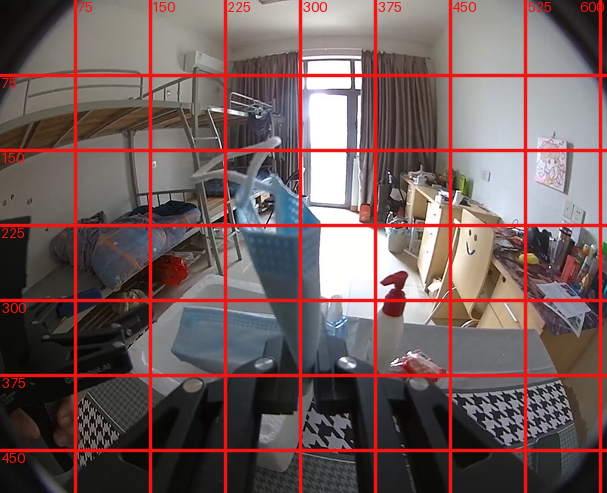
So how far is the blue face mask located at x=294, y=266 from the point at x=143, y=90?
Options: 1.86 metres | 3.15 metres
3.15 metres
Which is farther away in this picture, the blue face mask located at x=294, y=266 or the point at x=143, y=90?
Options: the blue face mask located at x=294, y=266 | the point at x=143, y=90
the point at x=143, y=90
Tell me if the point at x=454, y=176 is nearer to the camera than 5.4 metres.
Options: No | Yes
Yes
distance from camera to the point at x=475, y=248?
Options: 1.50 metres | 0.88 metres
0.88 metres
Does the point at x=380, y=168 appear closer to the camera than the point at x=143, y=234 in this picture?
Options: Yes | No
No
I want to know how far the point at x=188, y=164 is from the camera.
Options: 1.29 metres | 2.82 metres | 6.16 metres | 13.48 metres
2.82 metres
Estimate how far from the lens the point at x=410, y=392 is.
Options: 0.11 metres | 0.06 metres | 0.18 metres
0.06 metres
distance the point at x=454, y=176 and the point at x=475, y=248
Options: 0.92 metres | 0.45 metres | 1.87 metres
1.87 metres
